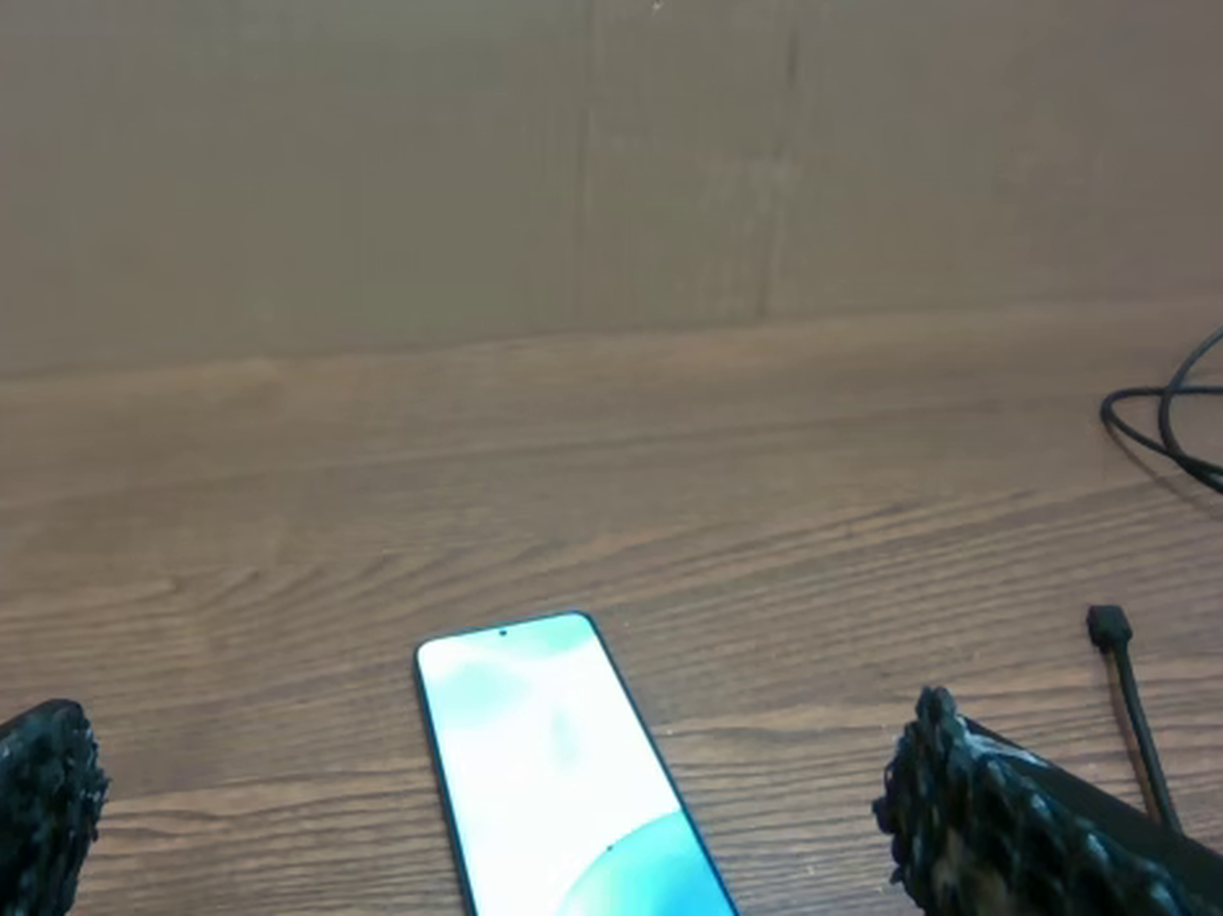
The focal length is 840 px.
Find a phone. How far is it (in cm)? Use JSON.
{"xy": [572, 834], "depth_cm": 26.7}
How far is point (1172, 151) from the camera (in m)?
0.64
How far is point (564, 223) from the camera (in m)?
0.60
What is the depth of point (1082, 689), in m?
0.33
